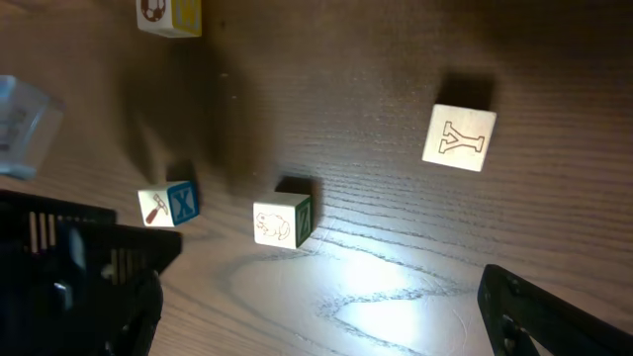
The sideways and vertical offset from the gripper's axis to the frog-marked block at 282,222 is 21 millimeters to the left and 41 millimeters down.
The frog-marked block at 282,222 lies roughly 113 millimeters from the fingertips.
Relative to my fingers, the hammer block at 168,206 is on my left.
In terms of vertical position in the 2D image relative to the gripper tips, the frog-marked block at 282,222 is further up.
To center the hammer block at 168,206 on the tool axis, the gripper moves 107 millimeters to the left and 46 millimeters down.
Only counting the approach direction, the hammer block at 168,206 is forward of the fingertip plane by 132 millimeters.
